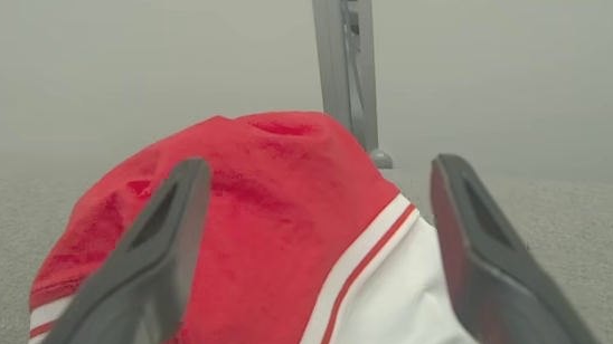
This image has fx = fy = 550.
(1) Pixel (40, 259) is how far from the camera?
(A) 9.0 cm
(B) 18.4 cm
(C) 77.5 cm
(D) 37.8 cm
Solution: D
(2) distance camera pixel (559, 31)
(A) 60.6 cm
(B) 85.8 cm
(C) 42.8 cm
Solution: A
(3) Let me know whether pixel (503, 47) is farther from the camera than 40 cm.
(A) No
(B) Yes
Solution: B
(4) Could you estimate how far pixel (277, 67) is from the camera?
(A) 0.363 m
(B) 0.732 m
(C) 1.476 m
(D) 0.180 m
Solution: B
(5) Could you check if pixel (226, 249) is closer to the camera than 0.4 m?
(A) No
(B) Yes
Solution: B
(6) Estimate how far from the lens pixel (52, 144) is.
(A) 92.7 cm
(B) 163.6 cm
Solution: A
